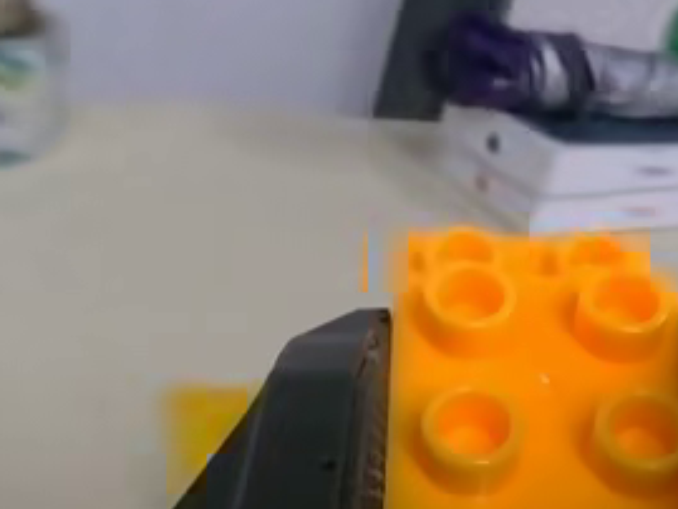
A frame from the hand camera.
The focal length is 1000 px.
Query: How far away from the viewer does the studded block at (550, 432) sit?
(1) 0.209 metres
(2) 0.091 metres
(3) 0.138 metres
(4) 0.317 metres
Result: (2) 0.091 metres
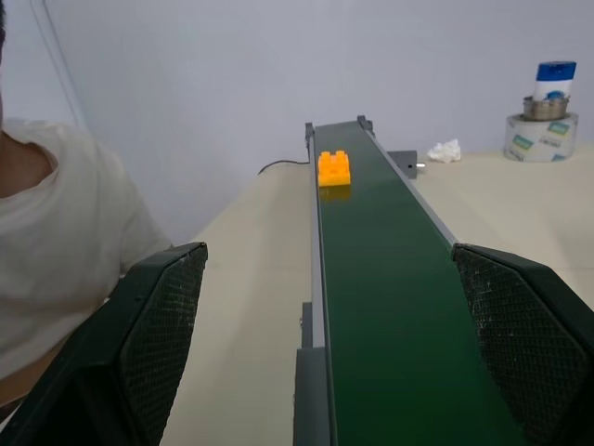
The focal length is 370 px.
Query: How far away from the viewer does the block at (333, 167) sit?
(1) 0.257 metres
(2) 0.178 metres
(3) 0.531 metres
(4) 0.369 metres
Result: (4) 0.369 metres
